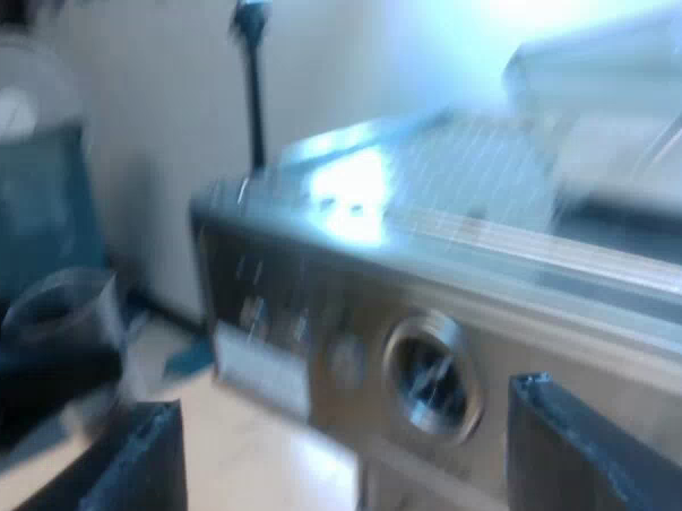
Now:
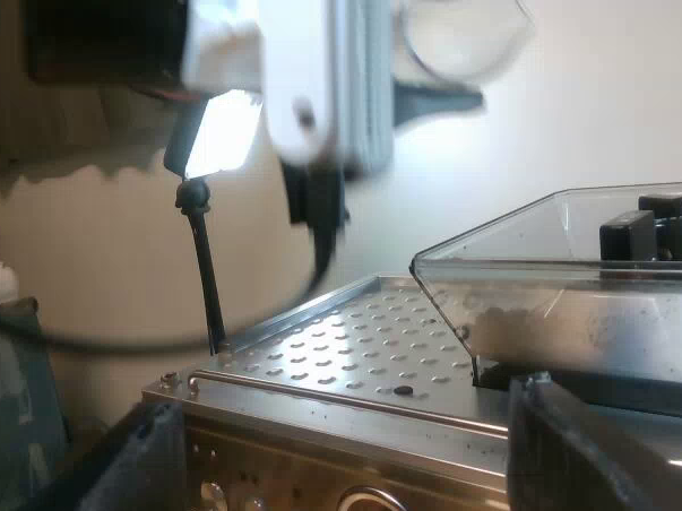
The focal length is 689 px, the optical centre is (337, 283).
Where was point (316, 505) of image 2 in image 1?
[363, 332]
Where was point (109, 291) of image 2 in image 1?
[159, 122]
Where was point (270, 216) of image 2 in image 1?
[330, 52]
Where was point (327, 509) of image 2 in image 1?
[375, 337]
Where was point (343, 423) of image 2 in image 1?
[403, 243]
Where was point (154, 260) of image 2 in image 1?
[206, 93]
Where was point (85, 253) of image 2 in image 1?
[137, 80]
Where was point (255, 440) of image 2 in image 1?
[305, 255]
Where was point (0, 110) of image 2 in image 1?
out of view
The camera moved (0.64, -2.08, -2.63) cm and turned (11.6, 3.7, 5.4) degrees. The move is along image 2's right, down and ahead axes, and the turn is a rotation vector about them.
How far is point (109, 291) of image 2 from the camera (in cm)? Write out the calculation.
In image 1: (159, 122)
Lens distortion: small
Corrected for the turn = (159, 122) rotated by (-11.6, -3.7, -5.4) degrees = (108, 282)
Parallax in y = 282 - 291 = -9 px, too small to triangulate
Depth ≈ 184.8 cm
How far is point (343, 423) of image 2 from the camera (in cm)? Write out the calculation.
In image 1: (403, 243)
Lens distortion: small
Corrected for the turn = (403, 243) rotated by (-11.6, -3.7, -5.4) degrees = (361, 379)
Parallax in y = 379 - 423 = -44 px
Pixels from centre = 379 - 283 = 96 px
Depth = (focal length * move down - pixels from centre * move ahead) / parallax = (689 * (-2.08) - 96 * (-2.63)) / (-44) = (-1433.12 - (-252.48)) / (-44) = -1180.64 / (-44) = 26.8 cm
